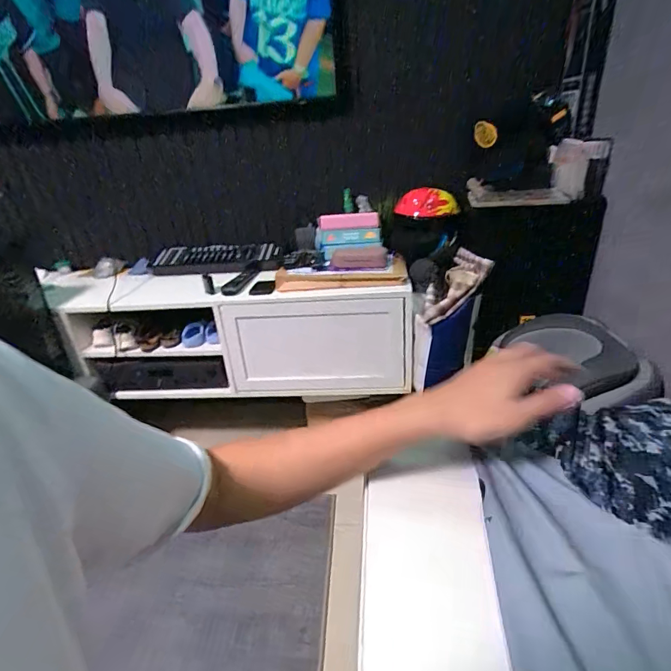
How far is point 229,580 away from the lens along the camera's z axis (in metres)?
1.031

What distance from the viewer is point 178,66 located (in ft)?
4.038

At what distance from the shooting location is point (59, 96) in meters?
1.278

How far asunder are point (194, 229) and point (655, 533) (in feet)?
5.588

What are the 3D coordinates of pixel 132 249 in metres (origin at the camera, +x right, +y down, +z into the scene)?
(-0.830, -0.353, 1.694)

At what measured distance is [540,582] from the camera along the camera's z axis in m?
0.324

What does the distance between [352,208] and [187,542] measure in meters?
1.129

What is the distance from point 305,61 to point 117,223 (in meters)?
0.970

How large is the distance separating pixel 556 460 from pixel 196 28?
1378 mm

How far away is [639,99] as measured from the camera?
1.008 meters

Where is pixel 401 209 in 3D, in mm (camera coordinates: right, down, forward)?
(203, -390, 1282)

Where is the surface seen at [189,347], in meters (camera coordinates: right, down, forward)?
(-0.473, 0.040, 1.340)

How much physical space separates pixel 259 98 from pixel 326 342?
78.7cm

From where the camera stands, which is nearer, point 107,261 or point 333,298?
point 333,298

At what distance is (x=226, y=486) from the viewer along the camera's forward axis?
1.374 ft

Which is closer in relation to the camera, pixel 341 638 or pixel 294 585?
pixel 341 638

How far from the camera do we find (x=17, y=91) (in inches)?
51.50

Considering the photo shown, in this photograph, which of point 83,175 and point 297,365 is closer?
point 297,365

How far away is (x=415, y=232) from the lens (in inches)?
50.99

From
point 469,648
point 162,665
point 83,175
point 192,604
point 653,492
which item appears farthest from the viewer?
point 83,175

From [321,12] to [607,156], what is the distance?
0.847m

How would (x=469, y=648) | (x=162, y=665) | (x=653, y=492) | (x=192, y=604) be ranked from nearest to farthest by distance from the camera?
1. (x=469, y=648)
2. (x=653, y=492)
3. (x=162, y=665)
4. (x=192, y=604)

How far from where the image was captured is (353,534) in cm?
117.6
